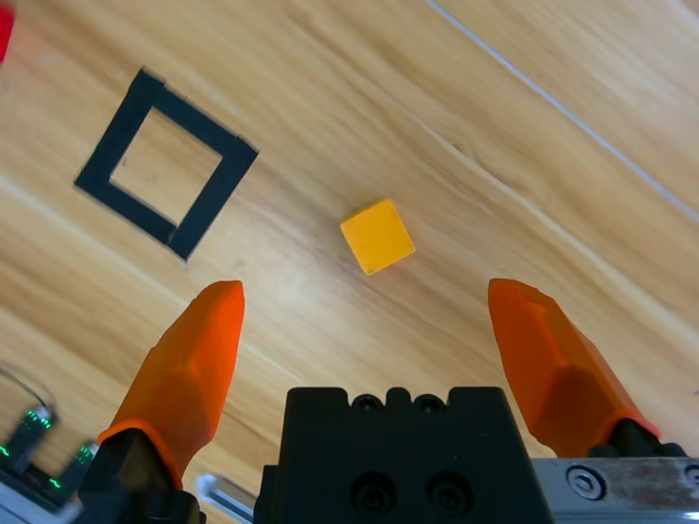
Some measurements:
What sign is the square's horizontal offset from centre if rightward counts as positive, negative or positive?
Negative
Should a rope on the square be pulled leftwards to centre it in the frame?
No
